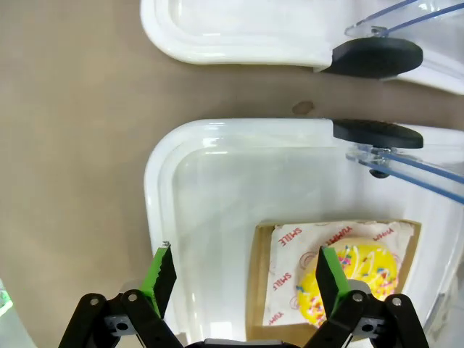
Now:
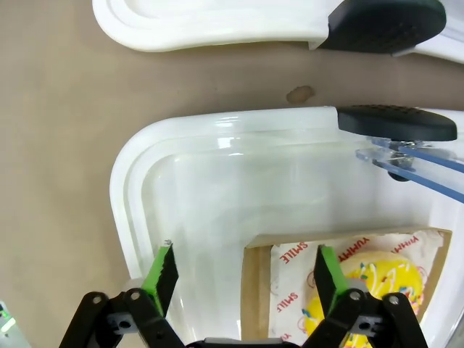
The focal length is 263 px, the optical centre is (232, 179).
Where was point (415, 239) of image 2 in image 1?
[391, 231]
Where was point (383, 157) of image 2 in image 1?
[366, 159]
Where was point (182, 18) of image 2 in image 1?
[217, 38]
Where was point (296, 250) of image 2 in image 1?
[292, 234]
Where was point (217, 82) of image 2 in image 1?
[238, 92]
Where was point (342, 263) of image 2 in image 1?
[331, 246]
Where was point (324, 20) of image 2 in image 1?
[328, 52]
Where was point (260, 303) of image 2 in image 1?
[260, 280]
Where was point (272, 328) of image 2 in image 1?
[268, 306]
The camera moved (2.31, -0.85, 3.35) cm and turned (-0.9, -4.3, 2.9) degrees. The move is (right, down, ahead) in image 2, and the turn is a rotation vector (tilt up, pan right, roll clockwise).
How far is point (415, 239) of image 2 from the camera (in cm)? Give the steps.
Same point in image 1: (391, 231)
Lens distortion: too large to triangulate
Estimated depth: about 14.1 cm
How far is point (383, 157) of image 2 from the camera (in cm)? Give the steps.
Same point in image 1: (366, 159)
Lens distortion: too large to triangulate
Estimated depth: about 11.3 cm
